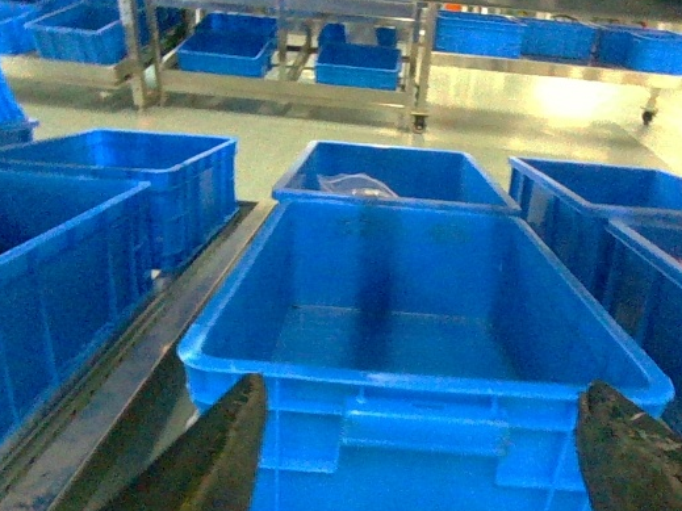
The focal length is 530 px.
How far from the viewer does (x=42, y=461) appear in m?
0.45

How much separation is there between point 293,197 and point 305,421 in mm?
425

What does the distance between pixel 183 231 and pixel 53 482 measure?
482mm

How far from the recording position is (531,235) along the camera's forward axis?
25.13 inches

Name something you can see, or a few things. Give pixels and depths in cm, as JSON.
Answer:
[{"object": "blue crate", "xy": [419, 333], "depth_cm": 70.9}]

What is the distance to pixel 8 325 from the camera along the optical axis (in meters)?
0.47

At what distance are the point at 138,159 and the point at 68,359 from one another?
627 mm

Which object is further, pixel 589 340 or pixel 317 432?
pixel 589 340

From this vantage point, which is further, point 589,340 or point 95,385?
point 95,385

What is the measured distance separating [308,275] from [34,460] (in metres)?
0.39

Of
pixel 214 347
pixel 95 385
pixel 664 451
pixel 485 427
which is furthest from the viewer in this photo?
pixel 95 385

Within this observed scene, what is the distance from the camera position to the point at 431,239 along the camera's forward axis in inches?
28.22

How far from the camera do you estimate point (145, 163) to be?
110.3 cm

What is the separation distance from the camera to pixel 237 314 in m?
0.44

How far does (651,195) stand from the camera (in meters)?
1.05

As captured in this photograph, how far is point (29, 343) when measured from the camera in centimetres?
50.2

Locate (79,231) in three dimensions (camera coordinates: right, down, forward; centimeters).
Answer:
(-27.7, -2.4, 57.5)

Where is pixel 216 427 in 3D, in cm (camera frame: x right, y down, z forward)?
(-1.9, 2.7, 8.2)
